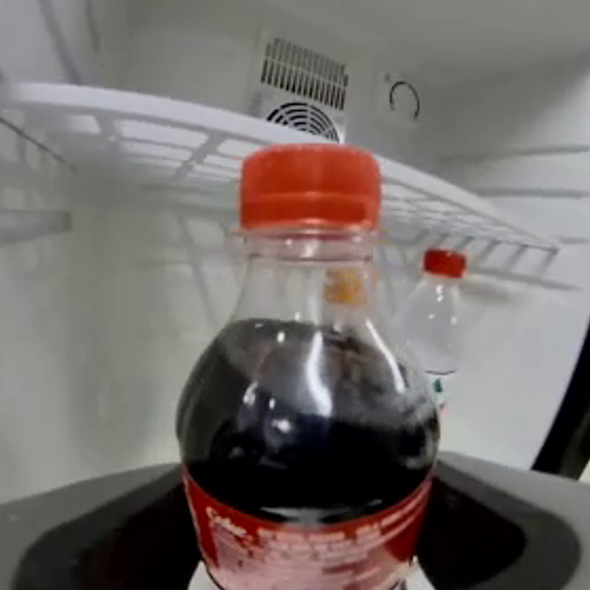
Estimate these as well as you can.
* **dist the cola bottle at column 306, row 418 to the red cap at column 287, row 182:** 5 centimeters
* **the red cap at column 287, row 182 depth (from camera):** 7 centimeters
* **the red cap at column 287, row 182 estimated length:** 3 centimeters
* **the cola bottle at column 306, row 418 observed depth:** 6 centimeters
